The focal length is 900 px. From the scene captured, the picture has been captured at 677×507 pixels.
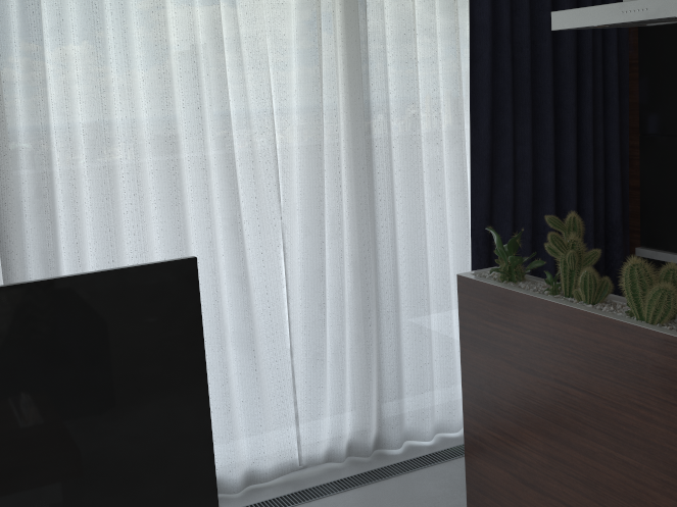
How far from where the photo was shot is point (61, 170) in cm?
331

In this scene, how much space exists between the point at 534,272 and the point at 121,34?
2.24m

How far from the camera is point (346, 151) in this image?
3856 mm

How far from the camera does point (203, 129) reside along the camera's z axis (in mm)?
3489

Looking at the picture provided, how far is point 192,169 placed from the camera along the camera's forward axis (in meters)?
3.54

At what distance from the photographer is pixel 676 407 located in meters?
2.44

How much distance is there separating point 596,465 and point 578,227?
2.39 ft

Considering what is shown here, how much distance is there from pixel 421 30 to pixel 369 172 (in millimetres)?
688

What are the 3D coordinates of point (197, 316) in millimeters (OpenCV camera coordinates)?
(-342, 153, 2191)

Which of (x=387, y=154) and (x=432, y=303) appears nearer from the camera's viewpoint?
(x=387, y=154)

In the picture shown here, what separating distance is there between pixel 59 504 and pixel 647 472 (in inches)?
62.3

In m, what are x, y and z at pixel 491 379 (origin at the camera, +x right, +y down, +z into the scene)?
(0.53, 0.44, 3.18)

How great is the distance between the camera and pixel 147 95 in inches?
135

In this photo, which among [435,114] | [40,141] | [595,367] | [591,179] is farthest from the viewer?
[591,179]

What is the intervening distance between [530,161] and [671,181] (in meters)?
0.70

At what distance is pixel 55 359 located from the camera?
6.71 ft

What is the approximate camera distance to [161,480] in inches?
87.0

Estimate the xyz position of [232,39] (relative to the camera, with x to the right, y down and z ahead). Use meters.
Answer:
(-0.42, -0.84, 3.50)

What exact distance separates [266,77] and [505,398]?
5.09 feet

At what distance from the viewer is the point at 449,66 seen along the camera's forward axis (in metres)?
3.98

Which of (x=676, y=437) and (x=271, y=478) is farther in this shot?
(x=271, y=478)

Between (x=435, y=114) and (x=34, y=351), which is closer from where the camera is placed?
(x=34, y=351)

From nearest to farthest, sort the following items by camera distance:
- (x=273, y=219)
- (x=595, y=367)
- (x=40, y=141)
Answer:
1. (x=595, y=367)
2. (x=40, y=141)
3. (x=273, y=219)
